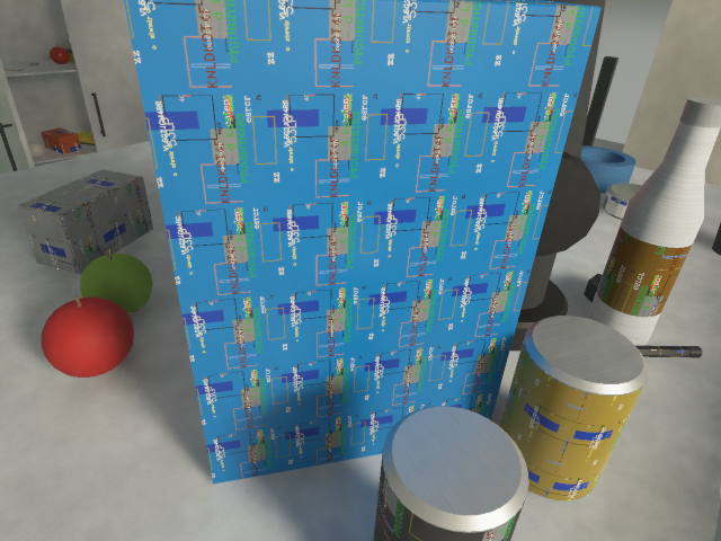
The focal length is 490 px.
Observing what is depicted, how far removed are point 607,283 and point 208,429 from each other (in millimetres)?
383

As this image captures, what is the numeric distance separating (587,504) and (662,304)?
0.720 feet

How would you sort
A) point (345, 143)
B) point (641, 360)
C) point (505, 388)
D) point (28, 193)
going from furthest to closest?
point (28, 193) → point (505, 388) → point (641, 360) → point (345, 143)

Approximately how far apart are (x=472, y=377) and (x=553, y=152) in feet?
0.531

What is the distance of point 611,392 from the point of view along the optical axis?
28.0 centimetres

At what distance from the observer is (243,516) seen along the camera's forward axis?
1.043ft

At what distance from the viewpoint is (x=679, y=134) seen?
1.302 feet

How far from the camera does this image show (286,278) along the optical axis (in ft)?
0.864

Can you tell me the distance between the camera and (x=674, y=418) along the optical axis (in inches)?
16.00

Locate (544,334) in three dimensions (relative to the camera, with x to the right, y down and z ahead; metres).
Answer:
(0.120, 0.042, 0.318)

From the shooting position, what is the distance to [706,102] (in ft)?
1.253

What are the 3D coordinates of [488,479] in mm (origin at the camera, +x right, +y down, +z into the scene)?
(55, 90, 210)

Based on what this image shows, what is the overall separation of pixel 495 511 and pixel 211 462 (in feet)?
0.661

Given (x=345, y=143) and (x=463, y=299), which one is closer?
(x=345, y=143)

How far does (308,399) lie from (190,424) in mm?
123

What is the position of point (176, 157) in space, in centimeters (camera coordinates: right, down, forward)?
(-8.2, -5.0, 21.7)

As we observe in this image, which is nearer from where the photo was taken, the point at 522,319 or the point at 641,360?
the point at 641,360

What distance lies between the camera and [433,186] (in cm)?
25.5

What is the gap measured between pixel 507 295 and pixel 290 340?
13.9 centimetres

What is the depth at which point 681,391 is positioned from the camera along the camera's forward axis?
43.4cm

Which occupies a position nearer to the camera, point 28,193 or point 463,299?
point 463,299

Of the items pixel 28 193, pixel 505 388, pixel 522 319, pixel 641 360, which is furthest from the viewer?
pixel 28 193

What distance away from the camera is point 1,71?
133.8 centimetres
